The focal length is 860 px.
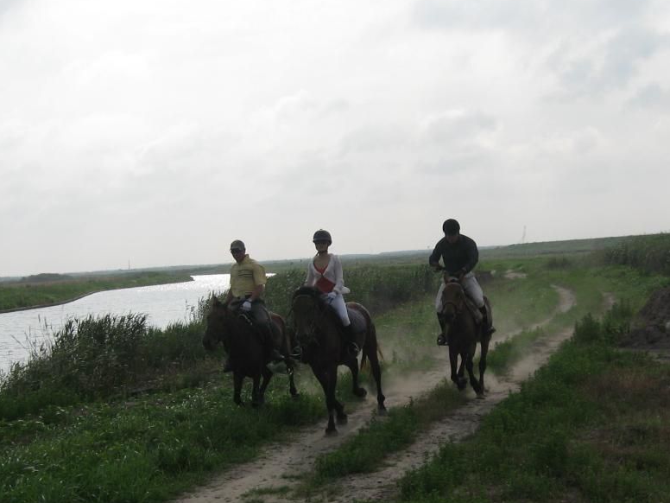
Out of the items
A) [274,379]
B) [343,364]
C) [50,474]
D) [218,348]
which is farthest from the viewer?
[218,348]

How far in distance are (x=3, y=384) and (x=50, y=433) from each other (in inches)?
207

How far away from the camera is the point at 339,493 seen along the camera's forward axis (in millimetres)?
9177

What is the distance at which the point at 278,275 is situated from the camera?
3517 centimetres

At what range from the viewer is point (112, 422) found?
13878 mm

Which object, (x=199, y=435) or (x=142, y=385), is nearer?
(x=199, y=435)

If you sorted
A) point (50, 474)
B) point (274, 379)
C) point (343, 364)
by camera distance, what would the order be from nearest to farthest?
1. point (50, 474)
2. point (343, 364)
3. point (274, 379)

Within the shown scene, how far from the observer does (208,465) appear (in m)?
10.9

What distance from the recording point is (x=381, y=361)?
18.0m

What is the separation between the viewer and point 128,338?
22.0m

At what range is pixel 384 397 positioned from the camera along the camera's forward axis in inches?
576

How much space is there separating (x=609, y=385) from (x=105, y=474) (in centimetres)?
758

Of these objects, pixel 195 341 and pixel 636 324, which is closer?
pixel 636 324

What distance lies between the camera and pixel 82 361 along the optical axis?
66.8 ft

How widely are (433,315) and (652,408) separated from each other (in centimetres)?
1660

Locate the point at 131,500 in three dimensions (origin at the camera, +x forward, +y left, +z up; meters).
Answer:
(9.38, 2.15, -2.67)

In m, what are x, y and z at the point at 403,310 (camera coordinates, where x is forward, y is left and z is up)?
(32.71, -2.65, -2.28)

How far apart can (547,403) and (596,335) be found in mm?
6907

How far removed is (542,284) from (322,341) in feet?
107

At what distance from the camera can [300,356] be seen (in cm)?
1287

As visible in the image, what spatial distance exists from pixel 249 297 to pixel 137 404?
405cm

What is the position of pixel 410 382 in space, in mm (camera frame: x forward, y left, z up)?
(16708, -1493, -2572)

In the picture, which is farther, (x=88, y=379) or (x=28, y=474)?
(x=88, y=379)
